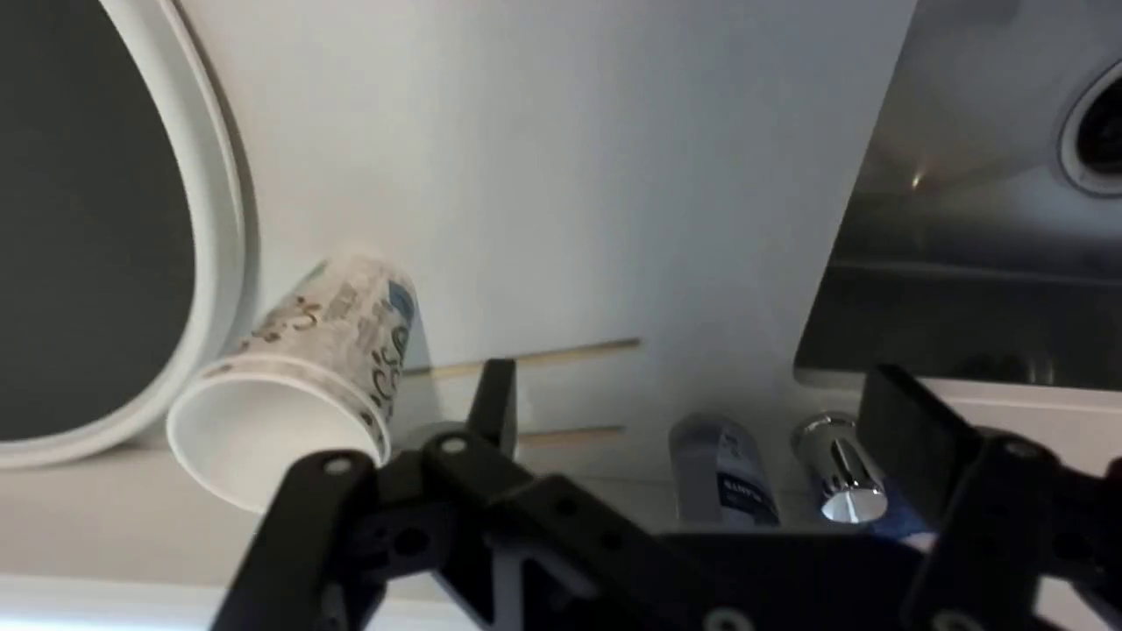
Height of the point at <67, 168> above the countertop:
0.022 metres
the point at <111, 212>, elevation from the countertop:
0.023 metres
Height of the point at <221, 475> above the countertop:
0.119 metres
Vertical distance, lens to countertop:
0.308 metres
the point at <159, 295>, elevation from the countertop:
0.025 metres
